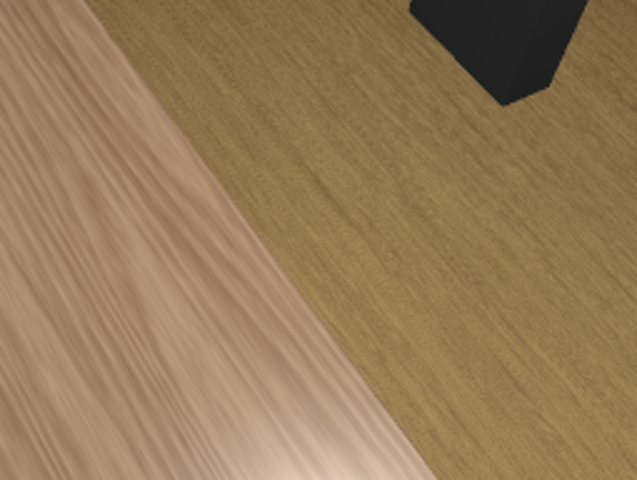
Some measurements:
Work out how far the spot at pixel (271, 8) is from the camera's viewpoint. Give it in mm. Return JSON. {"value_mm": 1694}
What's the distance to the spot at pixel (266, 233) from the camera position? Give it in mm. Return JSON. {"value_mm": 1360}
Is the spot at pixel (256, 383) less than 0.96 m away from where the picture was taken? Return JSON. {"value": true}
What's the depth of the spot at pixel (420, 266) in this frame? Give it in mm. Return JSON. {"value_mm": 1356}
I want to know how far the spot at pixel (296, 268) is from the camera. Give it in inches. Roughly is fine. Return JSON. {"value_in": 52}
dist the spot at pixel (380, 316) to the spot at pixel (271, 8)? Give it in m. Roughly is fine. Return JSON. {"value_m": 0.72}
